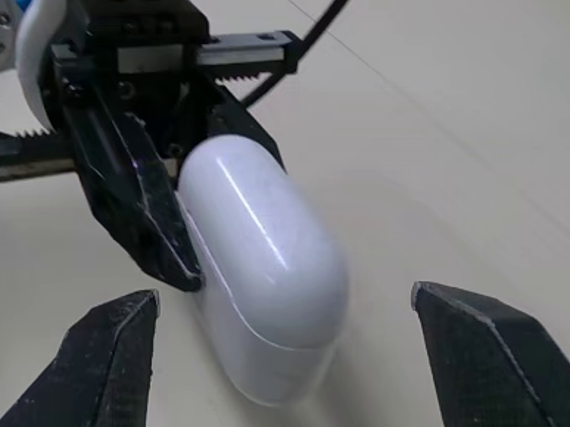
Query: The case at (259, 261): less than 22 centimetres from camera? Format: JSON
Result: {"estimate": true}
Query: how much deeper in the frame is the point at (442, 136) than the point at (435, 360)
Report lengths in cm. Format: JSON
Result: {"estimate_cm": 28.0}
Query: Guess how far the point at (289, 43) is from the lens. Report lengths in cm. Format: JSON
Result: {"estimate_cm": 19.5}
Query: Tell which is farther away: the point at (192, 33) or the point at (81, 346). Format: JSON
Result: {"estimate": "point at (192, 33)"}
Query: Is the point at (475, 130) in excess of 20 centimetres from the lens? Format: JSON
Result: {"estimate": true}
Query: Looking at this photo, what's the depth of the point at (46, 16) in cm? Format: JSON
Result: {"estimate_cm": 17.6}
